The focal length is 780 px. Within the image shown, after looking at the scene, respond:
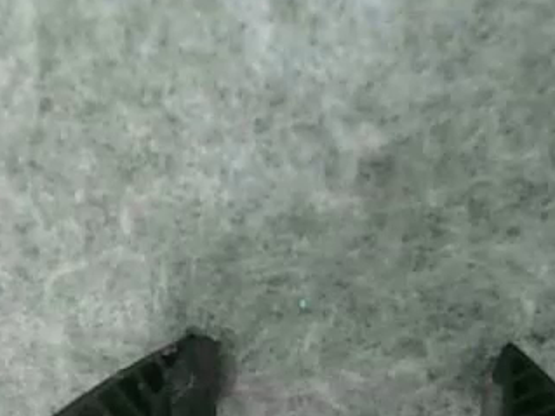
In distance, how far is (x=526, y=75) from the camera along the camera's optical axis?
0.362 ft

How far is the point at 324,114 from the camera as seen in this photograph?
112 millimetres

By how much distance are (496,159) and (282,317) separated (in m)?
0.040

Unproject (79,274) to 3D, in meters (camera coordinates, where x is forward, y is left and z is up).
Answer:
(0.120, 0.031, -0.010)

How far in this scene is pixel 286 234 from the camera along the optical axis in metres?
0.118

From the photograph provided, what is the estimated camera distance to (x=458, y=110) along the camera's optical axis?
112mm

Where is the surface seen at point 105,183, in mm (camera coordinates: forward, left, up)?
(115, 25, 4)

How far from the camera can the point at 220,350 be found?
124 mm

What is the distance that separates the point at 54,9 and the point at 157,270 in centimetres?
4.0

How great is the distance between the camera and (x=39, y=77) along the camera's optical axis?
0.358ft

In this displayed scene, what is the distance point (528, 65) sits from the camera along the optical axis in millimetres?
110

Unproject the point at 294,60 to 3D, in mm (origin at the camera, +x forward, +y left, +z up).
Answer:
(109, -2, 20)

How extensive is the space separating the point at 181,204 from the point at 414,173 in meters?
0.035

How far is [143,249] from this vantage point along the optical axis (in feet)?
0.389

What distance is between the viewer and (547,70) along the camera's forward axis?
11.0 cm

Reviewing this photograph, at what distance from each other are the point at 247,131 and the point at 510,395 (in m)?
0.052

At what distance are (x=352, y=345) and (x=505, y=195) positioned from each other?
0.033 meters

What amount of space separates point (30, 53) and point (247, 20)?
3.0 cm
